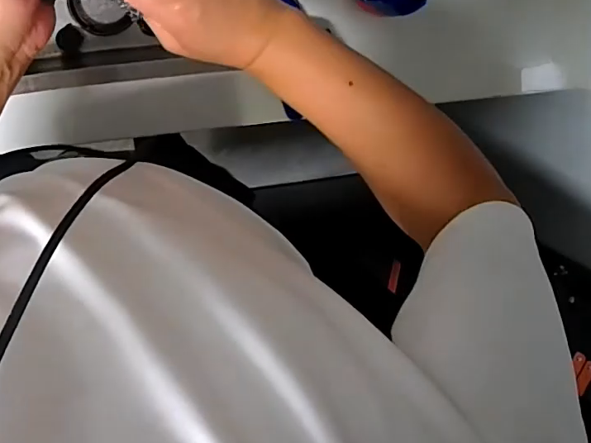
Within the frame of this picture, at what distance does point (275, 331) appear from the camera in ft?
0.865

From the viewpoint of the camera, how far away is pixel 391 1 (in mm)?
605

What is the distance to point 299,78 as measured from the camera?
1.278 feet

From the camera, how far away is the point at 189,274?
11.35 inches

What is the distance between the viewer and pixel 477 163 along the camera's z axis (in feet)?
1.251

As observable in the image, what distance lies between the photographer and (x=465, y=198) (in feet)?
1.255

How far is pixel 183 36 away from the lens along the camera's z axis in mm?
356

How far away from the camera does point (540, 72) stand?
0.907m

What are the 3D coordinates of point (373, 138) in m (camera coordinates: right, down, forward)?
(0.062, -0.060, 0.385)

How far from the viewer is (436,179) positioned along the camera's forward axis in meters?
0.378
